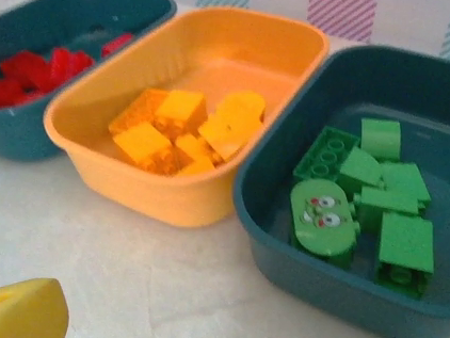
The forward distance from the fingertips along the tool axis to the orange container located at [213, 51] is 15.5 inches.
The left-right offset of the orange container located at [213, 51] with respect to the end effector is 2.5 inches left.
